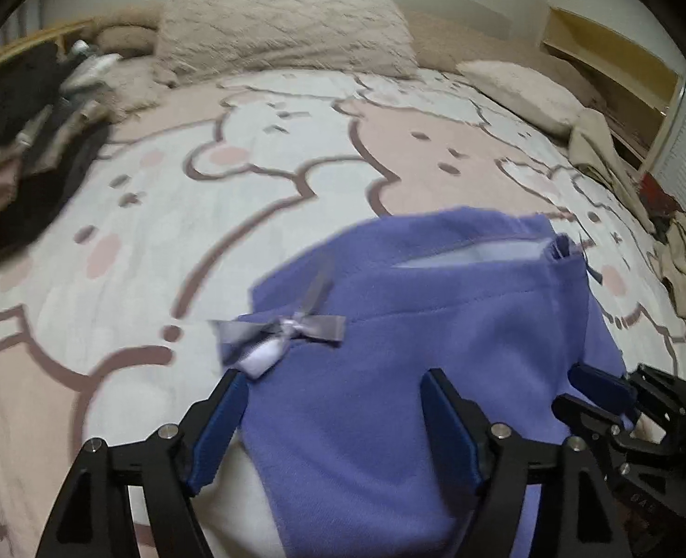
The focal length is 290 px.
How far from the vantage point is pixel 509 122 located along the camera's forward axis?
0.483 metres

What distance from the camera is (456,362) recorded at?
0.378ft

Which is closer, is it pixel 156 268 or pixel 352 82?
pixel 156 268

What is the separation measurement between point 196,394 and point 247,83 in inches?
21.69

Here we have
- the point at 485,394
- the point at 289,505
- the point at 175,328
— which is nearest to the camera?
the point at 289,505

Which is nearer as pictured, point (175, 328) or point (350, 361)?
point (350, 361)

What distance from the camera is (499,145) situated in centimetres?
36.9

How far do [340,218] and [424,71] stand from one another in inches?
30.70

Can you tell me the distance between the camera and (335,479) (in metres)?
0.086

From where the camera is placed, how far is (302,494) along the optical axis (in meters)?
0.082

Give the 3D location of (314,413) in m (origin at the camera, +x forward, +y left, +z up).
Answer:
(0.101, 0.011, -0.052)

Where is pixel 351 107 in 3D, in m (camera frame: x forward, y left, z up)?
(0.364, -0.015, 0.252)

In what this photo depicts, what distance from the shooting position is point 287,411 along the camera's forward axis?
0.102 metres

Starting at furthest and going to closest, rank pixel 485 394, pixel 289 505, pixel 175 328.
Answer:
pixel 175 328 > pixel 485 394 > pixel 289 505

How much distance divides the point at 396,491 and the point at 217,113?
446 mm

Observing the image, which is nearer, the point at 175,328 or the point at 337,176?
the point at 175,328

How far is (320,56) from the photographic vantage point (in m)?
0.521

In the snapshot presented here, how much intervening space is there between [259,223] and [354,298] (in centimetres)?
10.5

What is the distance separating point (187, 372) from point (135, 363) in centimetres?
3.2

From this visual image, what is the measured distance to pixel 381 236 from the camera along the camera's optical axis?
13.9 centimetres

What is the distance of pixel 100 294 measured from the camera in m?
0.138

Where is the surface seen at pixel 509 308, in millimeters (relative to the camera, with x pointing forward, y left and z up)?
(128, -86, -14)

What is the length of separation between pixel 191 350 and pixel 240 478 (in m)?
0.069
